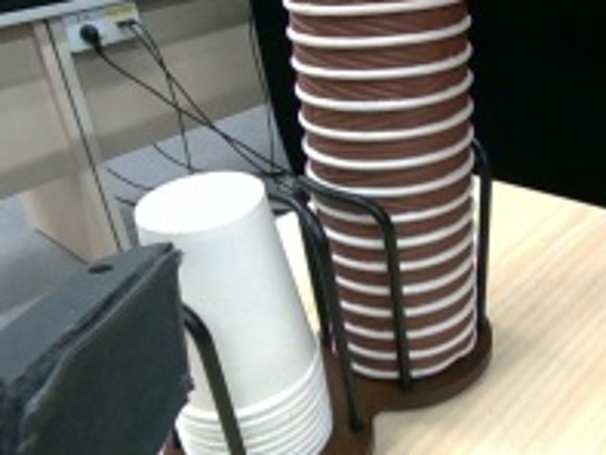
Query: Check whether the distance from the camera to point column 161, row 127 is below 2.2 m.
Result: yes
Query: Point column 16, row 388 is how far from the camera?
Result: The depth is 67 mm.
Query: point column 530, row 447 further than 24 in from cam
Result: no
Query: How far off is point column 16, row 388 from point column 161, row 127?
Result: Around 1702 mm, point to point.
